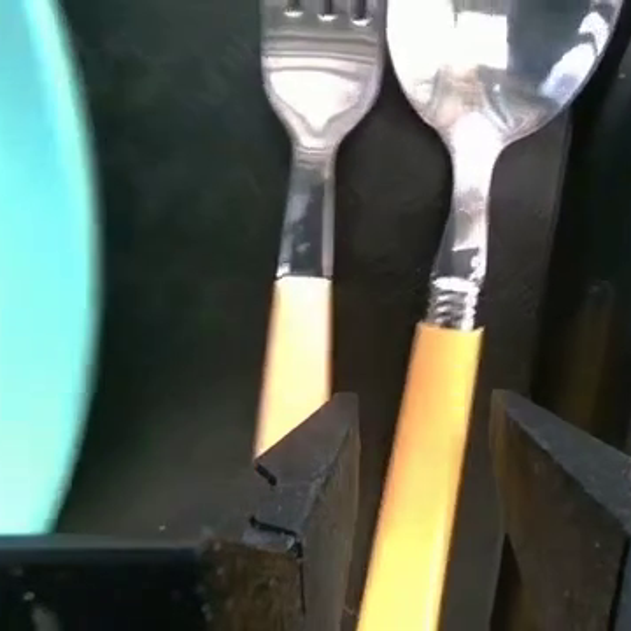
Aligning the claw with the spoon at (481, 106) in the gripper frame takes 0.4 inches right and 2.2 inches up.
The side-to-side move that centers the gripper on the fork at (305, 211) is 1.0 inches left.
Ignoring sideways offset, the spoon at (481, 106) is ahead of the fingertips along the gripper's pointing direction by 0.8 inches.
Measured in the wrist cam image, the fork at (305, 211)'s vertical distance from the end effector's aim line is 1.4 inches up.
